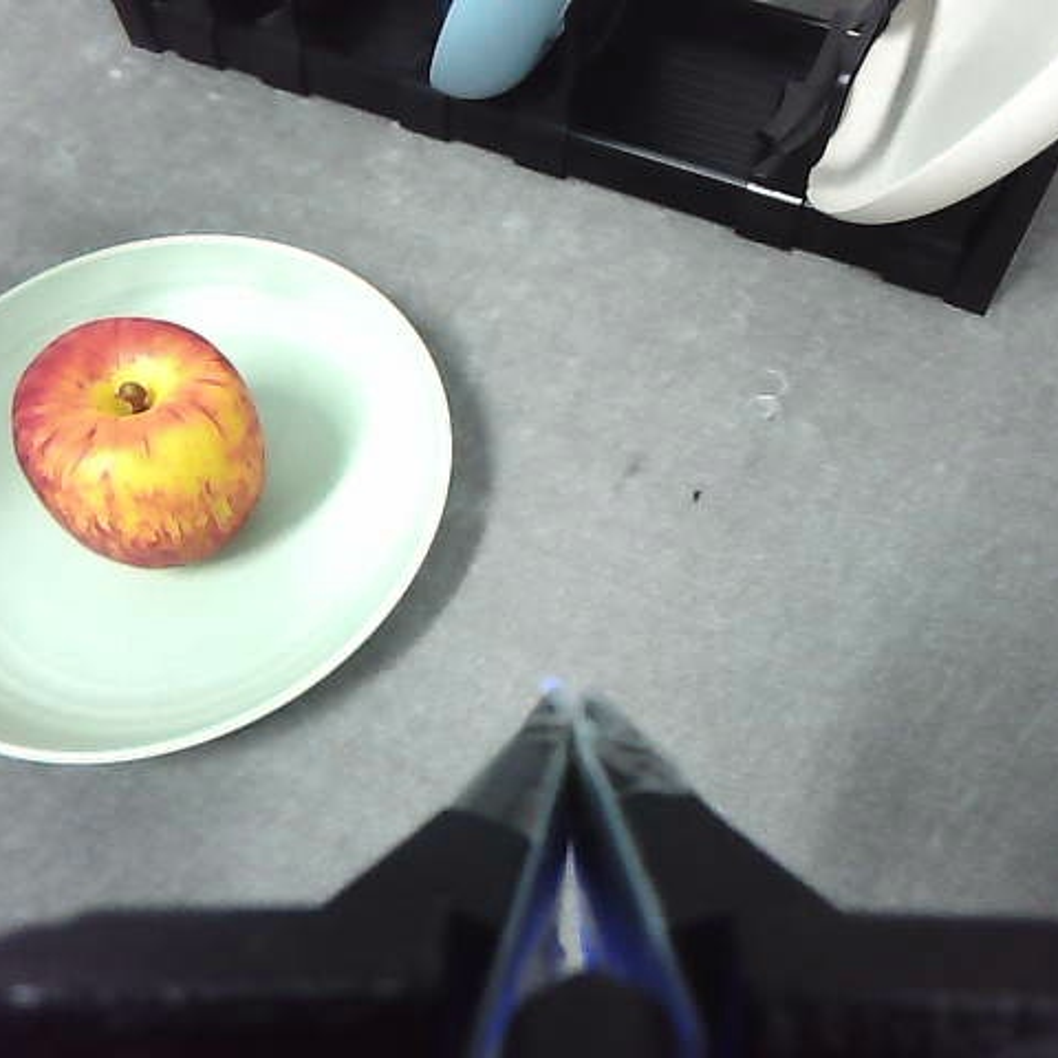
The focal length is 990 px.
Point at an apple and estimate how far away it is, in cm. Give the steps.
Position in the image: (142, 439)
Edge pixels: (58, 521), (224, 356)
Size in the image = sqrt((224 - 58)**2 + (521 - 356)**2) = 234 px
True size ~ 6.8 cm
Depth = focal length * true size / size in the image = 990 * 6.8 / 234 = 28.8 cm
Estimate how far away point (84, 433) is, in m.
0.28
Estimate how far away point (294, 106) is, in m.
0.44
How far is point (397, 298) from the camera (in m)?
0.39
